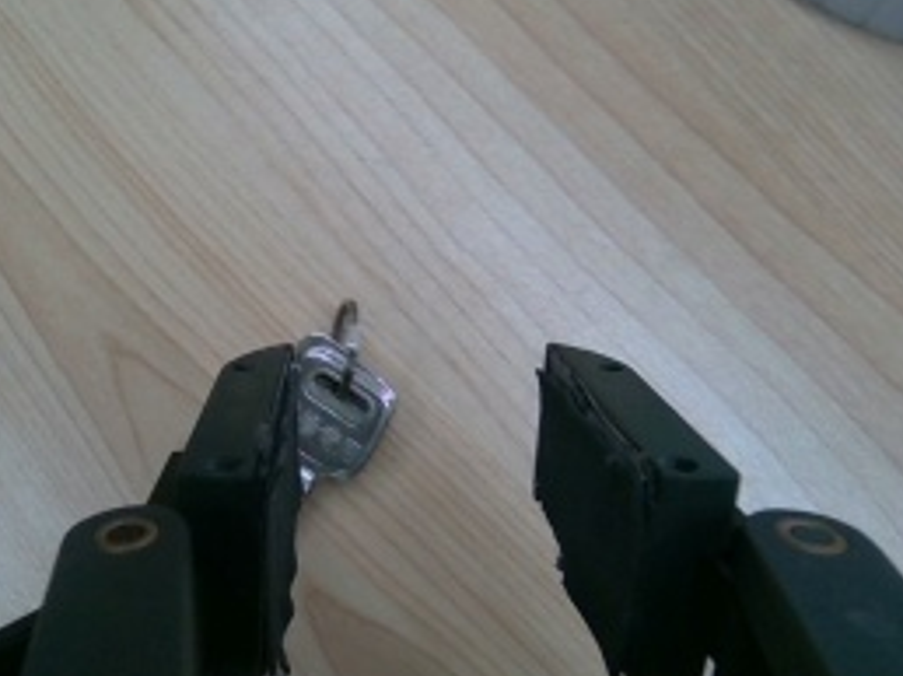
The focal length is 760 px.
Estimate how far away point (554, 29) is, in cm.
17.6
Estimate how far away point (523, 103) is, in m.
0.17
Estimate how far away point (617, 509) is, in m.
0.08
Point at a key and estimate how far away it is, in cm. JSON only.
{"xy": [344, 418], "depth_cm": 15.8}
